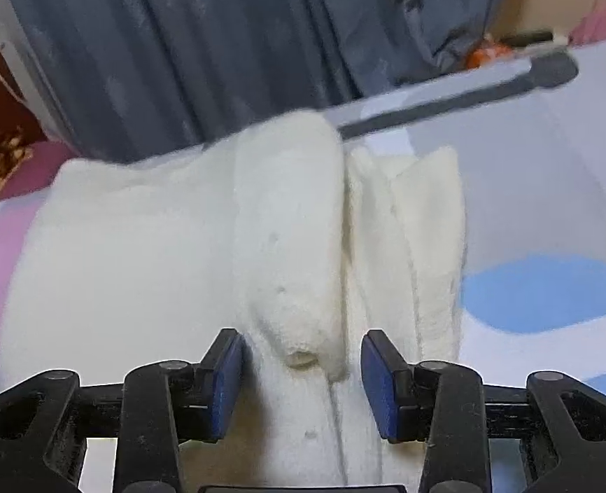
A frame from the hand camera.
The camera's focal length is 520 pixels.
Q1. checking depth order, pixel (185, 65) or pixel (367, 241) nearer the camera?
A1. Pixel (367, 241)

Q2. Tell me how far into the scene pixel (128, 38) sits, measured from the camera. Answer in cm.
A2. 107.5 centimetres

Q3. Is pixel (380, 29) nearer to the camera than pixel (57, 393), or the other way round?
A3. Pixel (57, 393)

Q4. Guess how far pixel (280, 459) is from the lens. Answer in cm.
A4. 12.3 centimetres

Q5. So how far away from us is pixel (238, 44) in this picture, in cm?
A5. 110.9 centimetres

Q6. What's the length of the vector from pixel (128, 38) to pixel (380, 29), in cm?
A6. 57.1 centimetres

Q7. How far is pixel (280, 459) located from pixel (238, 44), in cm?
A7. 112.0 centimetres

